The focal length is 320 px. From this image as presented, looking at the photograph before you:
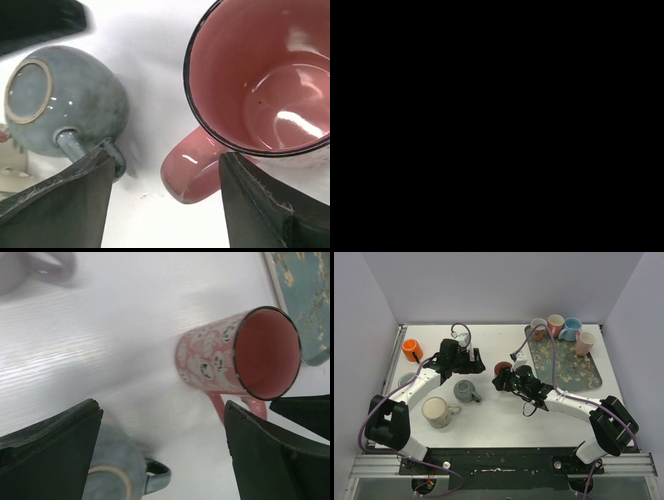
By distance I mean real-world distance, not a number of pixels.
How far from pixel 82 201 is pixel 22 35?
0.082 m

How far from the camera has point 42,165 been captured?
35.1cm

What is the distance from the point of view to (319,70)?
7.34 inches

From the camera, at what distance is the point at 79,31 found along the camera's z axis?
150 mm

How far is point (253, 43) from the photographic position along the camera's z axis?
179mm

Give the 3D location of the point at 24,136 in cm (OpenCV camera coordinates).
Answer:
(-11.0, 0.9, 25.3)

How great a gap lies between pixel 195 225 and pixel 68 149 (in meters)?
0.118

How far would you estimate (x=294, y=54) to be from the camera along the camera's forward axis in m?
0.186

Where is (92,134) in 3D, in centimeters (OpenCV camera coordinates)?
(-5.8, 0.9, 26.1)

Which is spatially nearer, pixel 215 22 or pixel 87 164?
pixel 87 164

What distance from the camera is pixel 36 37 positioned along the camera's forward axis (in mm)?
142

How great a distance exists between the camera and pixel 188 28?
298 mm

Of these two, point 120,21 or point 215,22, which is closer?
point 215,22

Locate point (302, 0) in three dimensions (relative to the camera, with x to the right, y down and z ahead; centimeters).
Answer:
(6.6, -6.0, 15.1)

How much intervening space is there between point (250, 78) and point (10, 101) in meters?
0.189

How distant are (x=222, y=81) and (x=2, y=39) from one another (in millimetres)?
111

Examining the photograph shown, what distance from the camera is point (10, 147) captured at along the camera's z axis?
0.347m

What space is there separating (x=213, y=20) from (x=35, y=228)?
12.8cm

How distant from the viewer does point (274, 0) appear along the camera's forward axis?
0.156 meters

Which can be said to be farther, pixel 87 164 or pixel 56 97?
pixel 56 97

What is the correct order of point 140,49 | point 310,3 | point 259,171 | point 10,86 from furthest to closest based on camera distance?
point 140,49 > point 10,86 > point 310,3 > point 259,171

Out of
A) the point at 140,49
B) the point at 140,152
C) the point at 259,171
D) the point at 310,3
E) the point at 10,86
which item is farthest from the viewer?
the point at 140,49

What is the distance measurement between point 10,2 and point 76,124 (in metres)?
0.126
